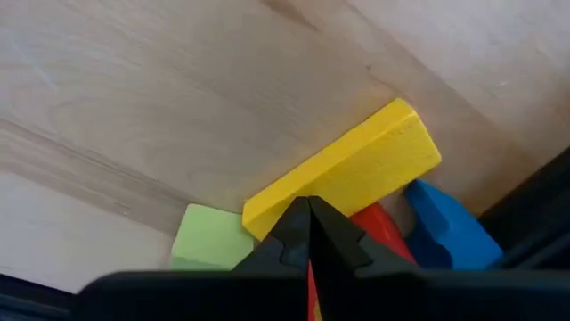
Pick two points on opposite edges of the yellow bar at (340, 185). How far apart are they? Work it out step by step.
Real size ≈ 2.7 cm
Edges: (319, 152), (356, 210)
Apparent size = √((356 - 319)² + (210 - 152)²) = 69 px
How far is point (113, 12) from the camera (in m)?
0.085
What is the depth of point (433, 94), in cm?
10.4
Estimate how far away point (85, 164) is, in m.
0.112
